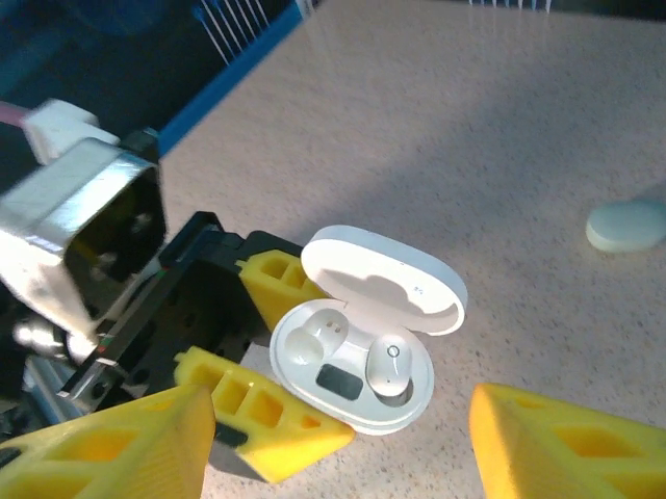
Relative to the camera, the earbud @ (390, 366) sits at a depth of 0.14 m.
